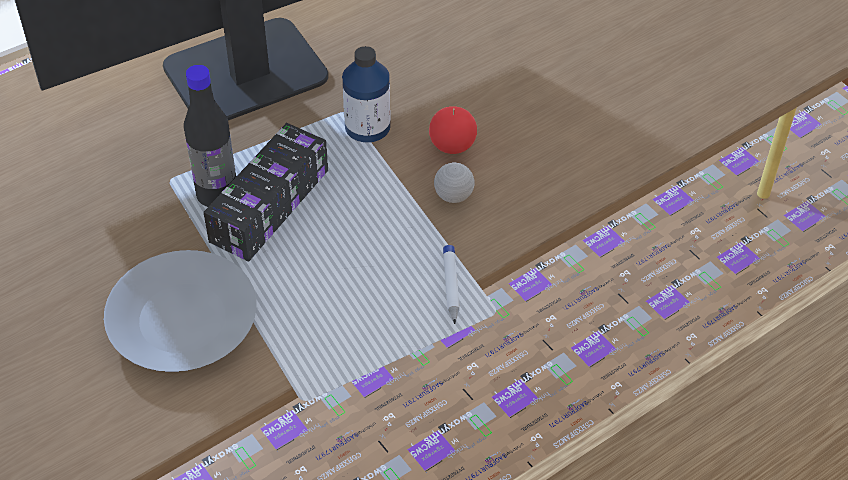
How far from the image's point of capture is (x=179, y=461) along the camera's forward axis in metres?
1.652

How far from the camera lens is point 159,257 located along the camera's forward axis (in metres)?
1.807

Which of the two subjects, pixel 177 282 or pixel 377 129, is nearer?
pixel 177 282

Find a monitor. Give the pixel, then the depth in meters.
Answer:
(159, 24), 1.918 meters

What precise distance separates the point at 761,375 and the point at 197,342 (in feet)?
2.326

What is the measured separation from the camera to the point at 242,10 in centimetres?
194.3

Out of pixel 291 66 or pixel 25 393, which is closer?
pixel 25 393

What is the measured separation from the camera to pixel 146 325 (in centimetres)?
175.8

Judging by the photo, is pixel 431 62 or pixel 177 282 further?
pixel 431 62

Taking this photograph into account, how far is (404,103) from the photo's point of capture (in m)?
2.033

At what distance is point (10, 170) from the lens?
193.9 centimetres

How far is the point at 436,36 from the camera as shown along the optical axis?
83.89 inches

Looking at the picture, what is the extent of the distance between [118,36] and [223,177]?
257 mm

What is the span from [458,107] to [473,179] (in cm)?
12.5

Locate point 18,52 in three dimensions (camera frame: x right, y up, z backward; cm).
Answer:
(-77.6, 35.9, -257.4)

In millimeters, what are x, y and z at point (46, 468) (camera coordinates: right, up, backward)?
(-456, -276, -1625)

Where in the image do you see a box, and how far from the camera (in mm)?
(266, 191), 1829 mm

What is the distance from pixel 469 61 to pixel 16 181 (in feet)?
2.306

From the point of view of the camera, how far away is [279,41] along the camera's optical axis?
2.106m
